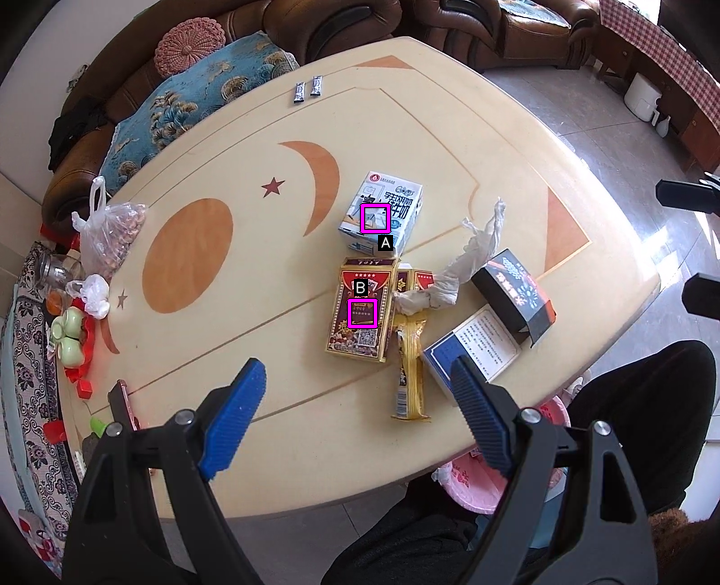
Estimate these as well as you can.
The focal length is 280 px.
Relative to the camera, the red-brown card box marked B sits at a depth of 26 centimeters.
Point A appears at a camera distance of 27 centimeters.
